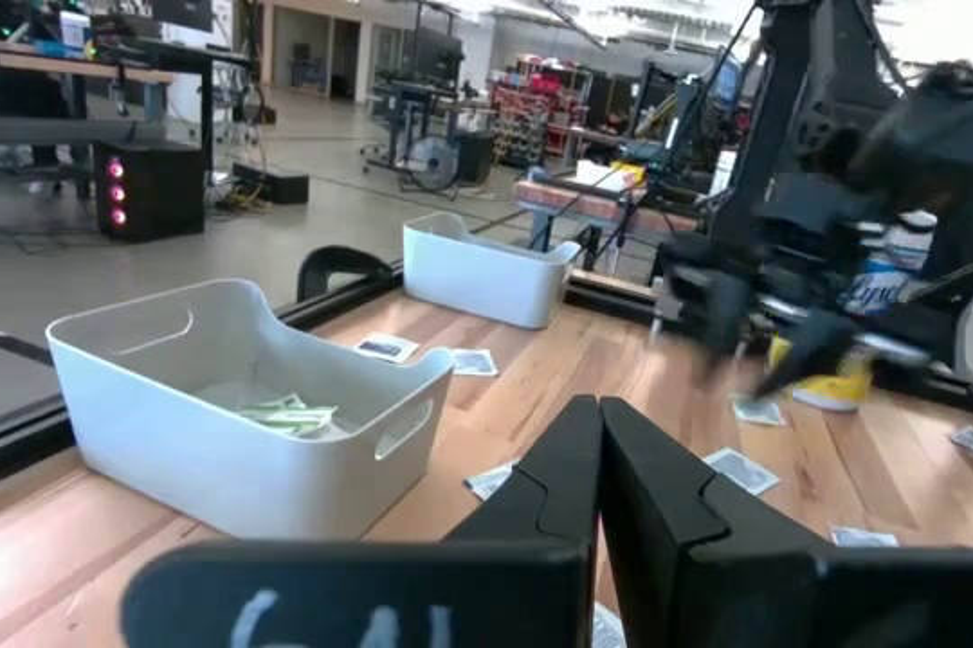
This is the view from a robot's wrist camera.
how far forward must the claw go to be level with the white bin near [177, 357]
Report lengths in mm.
Roughly 263 mm.
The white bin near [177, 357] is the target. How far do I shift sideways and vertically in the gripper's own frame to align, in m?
Shift 0.263 m to the left and 0.094 m down.
